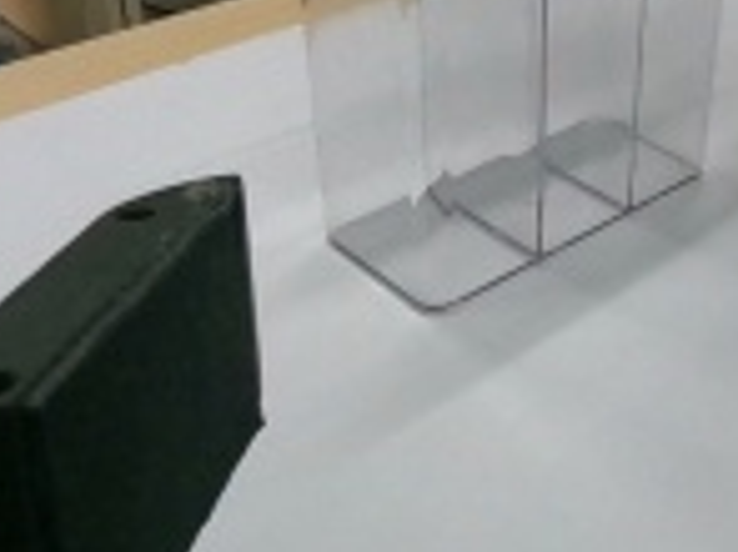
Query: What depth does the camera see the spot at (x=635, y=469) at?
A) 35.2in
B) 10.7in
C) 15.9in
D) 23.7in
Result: B) 10.7in
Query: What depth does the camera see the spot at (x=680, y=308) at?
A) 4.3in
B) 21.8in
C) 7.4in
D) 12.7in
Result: D) 12.7in
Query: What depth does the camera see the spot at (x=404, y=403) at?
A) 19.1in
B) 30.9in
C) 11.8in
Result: C) 11.8in
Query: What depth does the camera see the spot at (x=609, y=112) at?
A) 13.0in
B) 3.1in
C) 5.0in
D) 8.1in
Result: A) 13.0in
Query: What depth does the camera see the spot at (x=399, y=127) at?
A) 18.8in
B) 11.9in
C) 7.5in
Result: B) 11.9in
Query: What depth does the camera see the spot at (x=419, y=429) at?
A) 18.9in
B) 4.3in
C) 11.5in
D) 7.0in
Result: C) 11.5in
